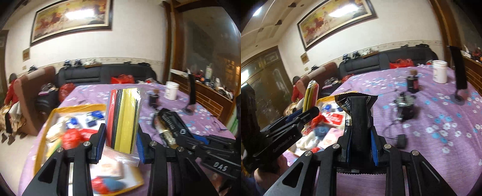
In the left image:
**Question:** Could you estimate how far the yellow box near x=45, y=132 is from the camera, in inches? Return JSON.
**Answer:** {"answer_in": 8.0}

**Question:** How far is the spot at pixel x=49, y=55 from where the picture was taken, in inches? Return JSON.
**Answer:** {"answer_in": 50.8}

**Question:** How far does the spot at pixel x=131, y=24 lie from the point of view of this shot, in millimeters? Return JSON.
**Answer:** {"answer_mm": 1344}

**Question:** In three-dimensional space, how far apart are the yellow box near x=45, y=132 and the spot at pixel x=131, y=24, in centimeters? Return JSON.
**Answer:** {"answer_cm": 202.1}

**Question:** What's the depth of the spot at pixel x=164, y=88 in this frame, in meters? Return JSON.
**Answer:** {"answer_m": 0.702}

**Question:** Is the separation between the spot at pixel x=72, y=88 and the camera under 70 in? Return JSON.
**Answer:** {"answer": true}

